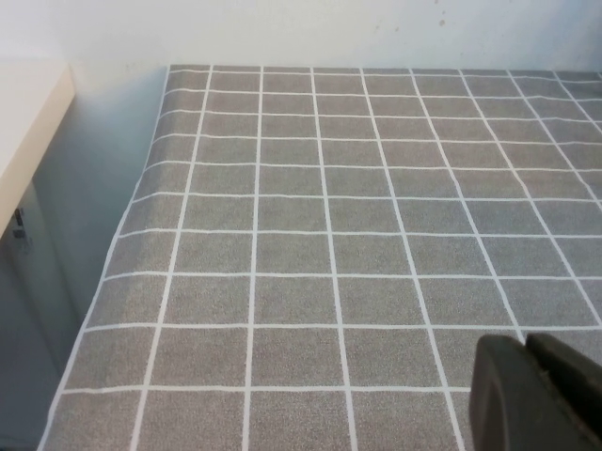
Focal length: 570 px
Operator: What's the range from the camera to pixel 165,248?
Robot: Seen from the camera, pixel 165,248 lies at a depth of 36.2 centimeters.
Operator: What's the range from the camera to pixel 40,262?
Robot: Seen from the camera, pixel 40,262 lies at a depth of 63.6 centimeters.
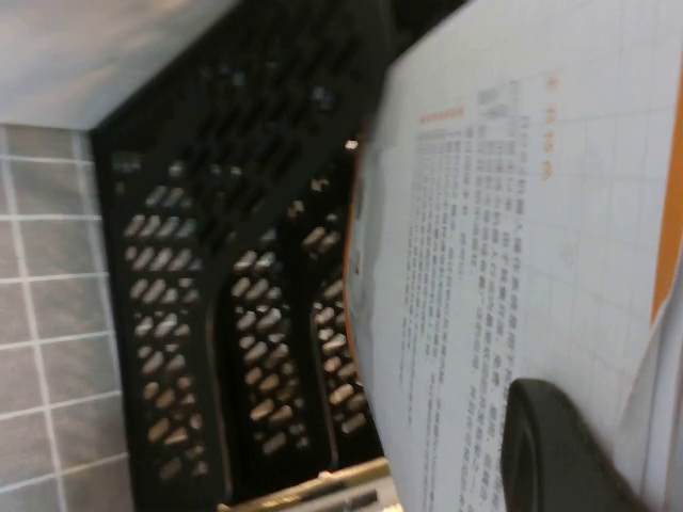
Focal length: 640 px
Operator: What's the range from the camera to pixel 240,400?
Robot: Seen from the camera, pixel 240,400 lies at a depth of 46.2 centimeters.
Operator: What's the range from the camera to pixel 108,78?
Robot: Seen from the camera, pixel 108,78 lies at a depth of 40.6 centimeters.
